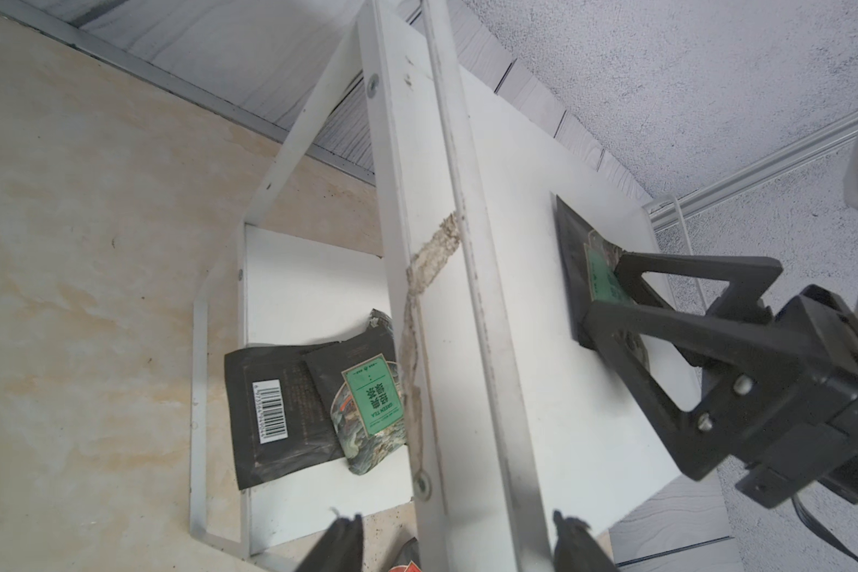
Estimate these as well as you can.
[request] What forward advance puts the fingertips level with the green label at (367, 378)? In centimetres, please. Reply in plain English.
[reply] Ignoring sideways offset, the green label at (367, 378) is ahead of the fingertips along the tool axis by 16.3 centimetres.
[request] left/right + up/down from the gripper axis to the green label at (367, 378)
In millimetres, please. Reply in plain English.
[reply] Aligning the claw with the green label at (367, 378) in gripper coordinates takes 57 millimetres left and 72 millimetres down.
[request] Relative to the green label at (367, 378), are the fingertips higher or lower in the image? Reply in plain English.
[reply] In the image, the fingertips appear lower than the green label at (367, 378).
